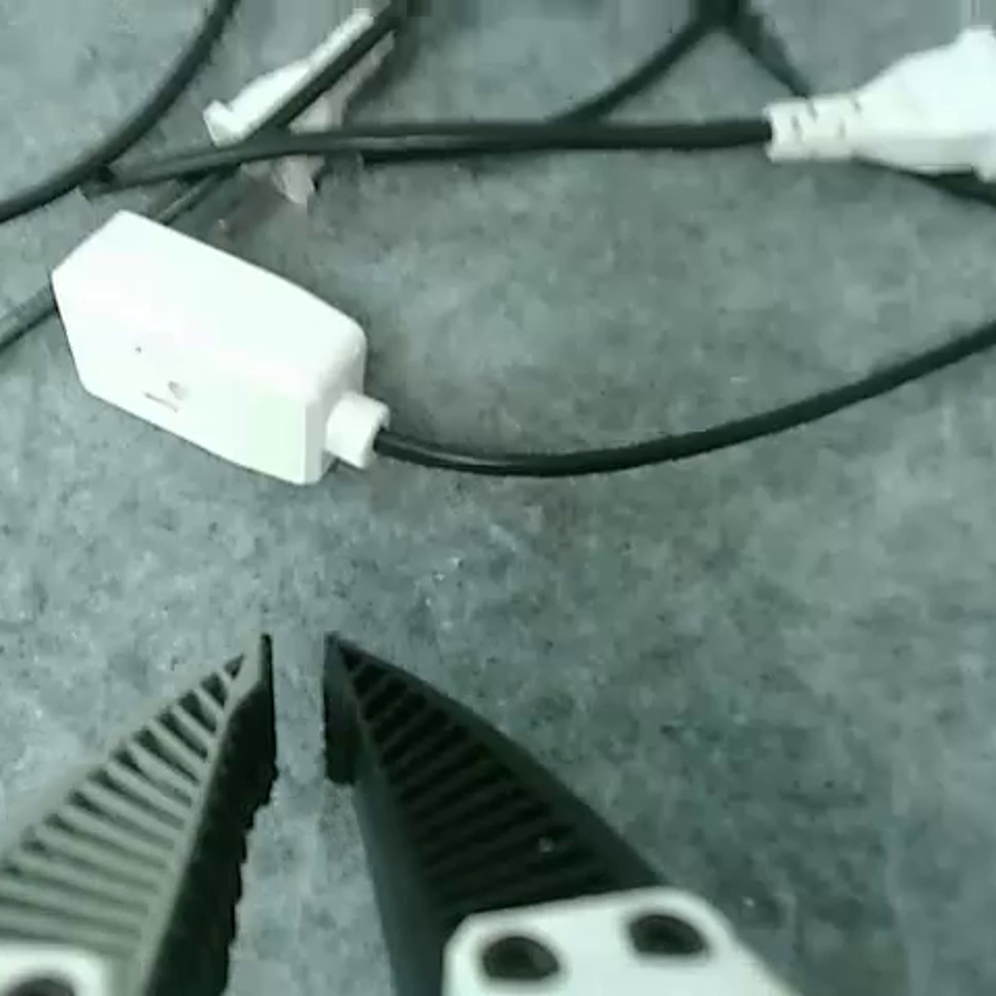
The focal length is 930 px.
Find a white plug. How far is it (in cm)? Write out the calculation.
Pixel: (196, 341)
Opposite edges: (55, 274), (379, 428)
Apparent size = sqrt((379 - 55)**2 + (428 - 274)**2) = 359 px
Physical size ~ 5.7 cm
Depth = focal length * physical size / apparent size = 930 * 5.7 / 359 = 14.8 cm
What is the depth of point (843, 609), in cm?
14.5
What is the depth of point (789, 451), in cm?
15.4
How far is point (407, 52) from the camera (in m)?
0.191
